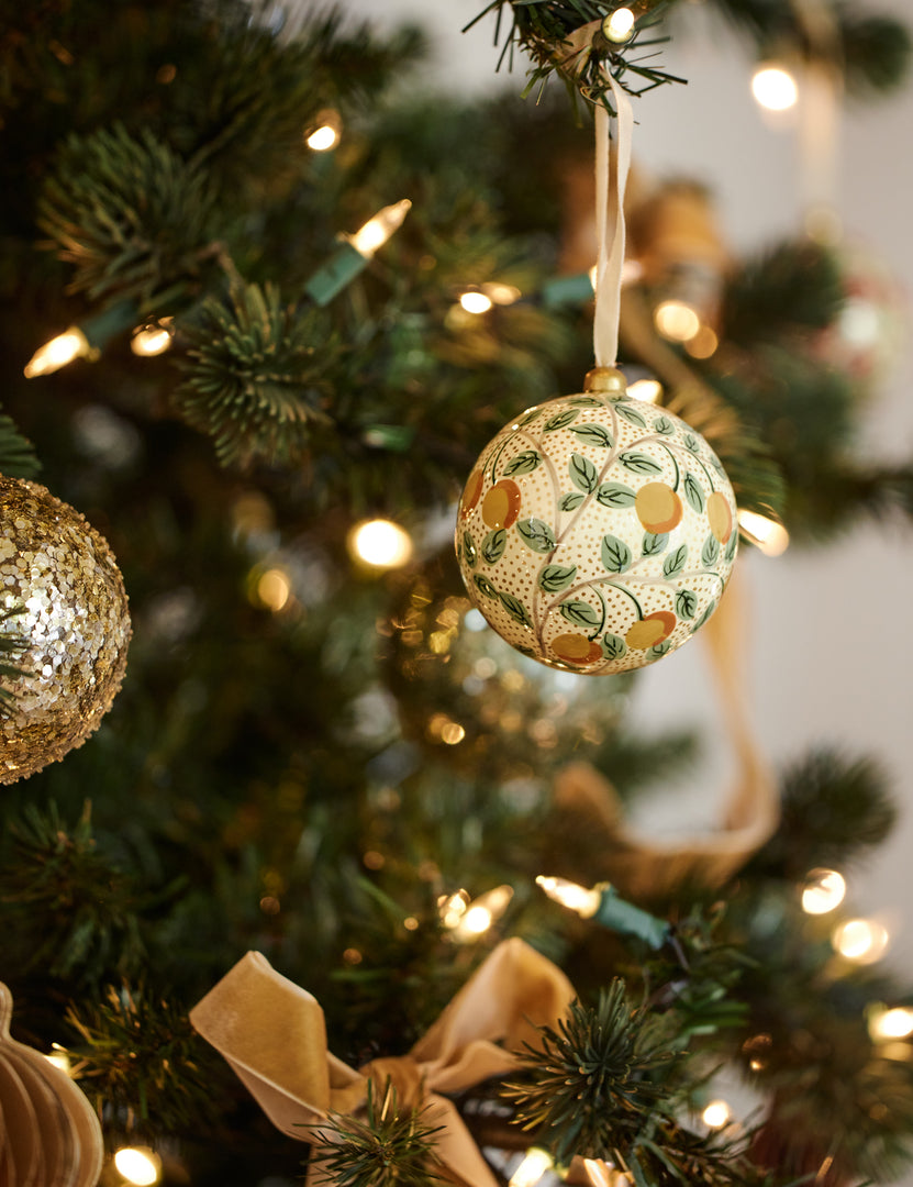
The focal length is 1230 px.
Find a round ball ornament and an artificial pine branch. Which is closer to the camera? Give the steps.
Round ball ornament: pixel (597, 531), depth ≈ 32.7 cm
Artificial pine branch: pixel (130, 217), depth ≈ 39.1 cm
Compare the depths: 32.7 < 39.1
Answer: round ball ornament
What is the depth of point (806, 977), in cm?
48.6
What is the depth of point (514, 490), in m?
0.334
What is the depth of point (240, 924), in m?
0.452
